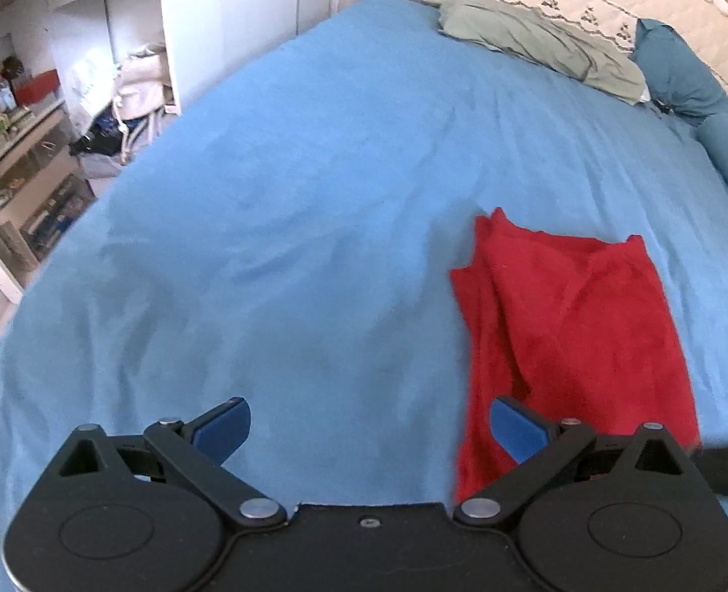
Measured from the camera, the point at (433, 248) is 0.32m away.
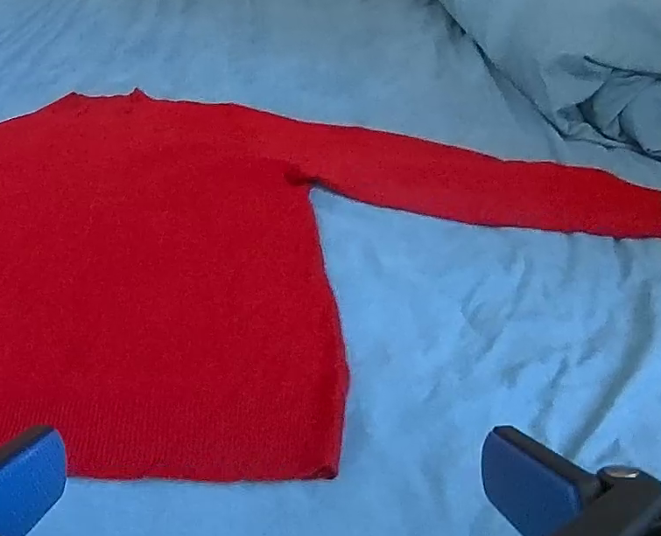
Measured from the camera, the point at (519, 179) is 0.68m away.
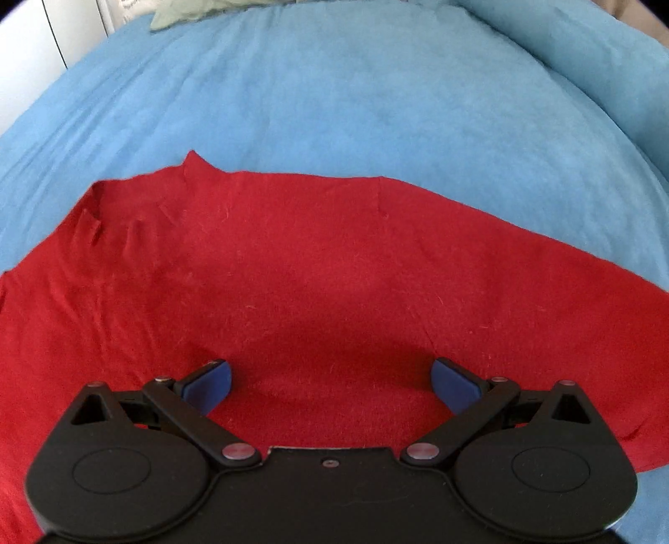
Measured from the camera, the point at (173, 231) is 0.17m away.
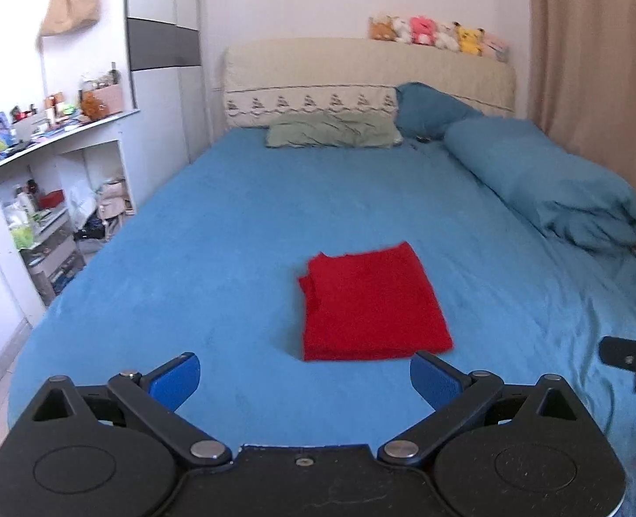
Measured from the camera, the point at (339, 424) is 0.37m away.
